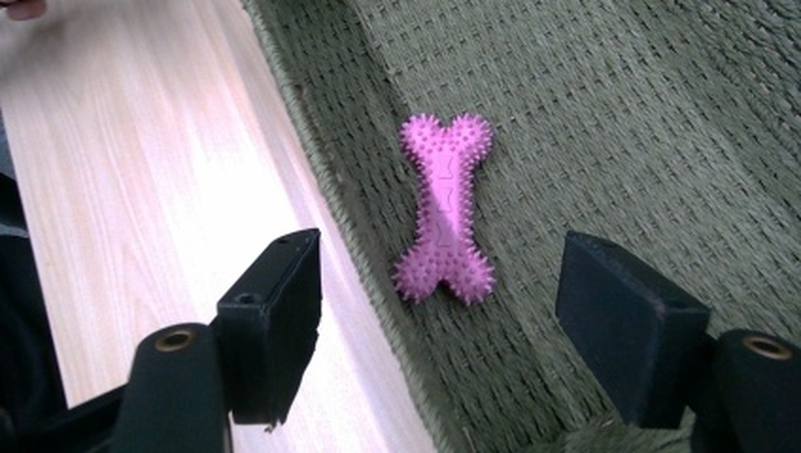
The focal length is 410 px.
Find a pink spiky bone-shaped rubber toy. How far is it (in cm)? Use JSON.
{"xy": [446, 150], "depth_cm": 25.0}
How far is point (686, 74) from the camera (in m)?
0.270
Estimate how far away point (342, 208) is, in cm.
15.6
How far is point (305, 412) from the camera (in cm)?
25.7
